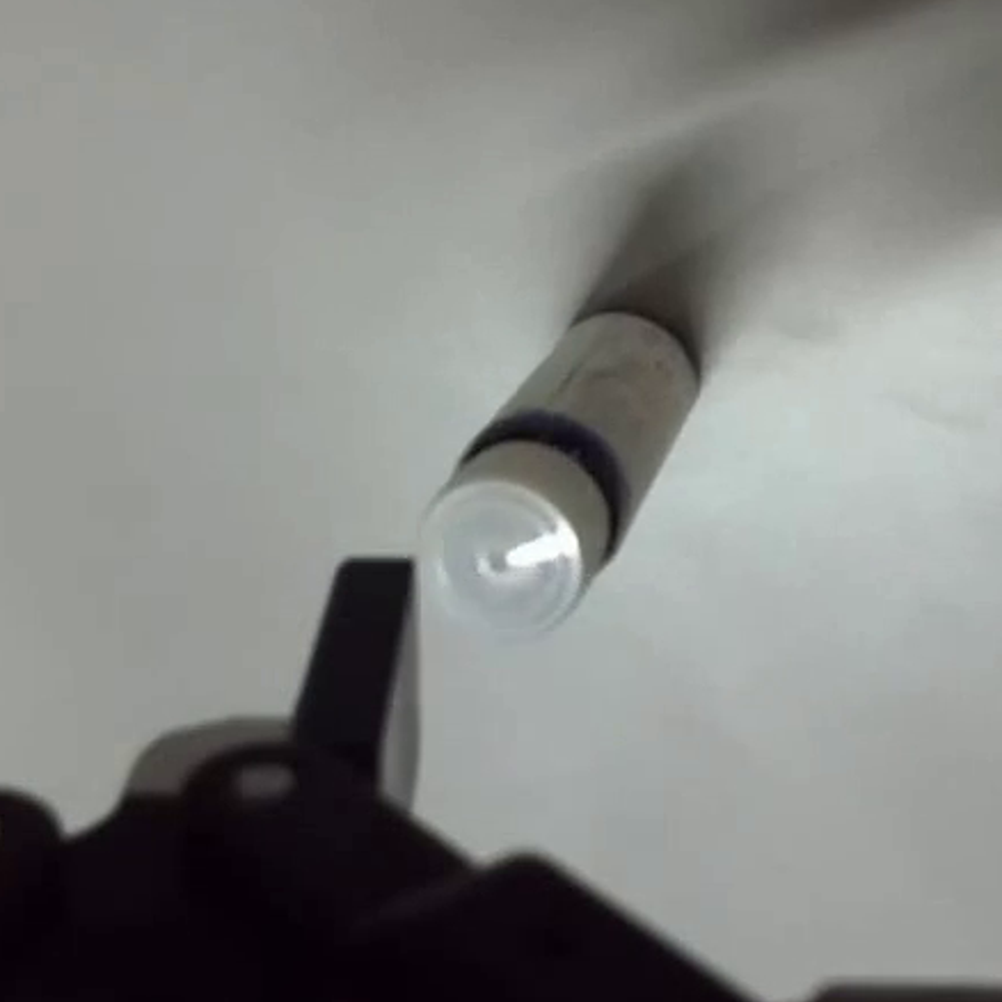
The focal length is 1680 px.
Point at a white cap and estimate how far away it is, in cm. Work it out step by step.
Location: (518, 529)
Edges: (464, 624), (562, 453)
Apparent span = sqrt((562 - 464)^2 + (624 - 453)^2) = 197 px
Actual span ≈ 2.4 cm
Depth = focal length * actual span / apparent span = 1680 * 2.4 / 197 = 20.5 cm
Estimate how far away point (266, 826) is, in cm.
11.0
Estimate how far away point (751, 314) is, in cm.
26.5
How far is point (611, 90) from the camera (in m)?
0.26
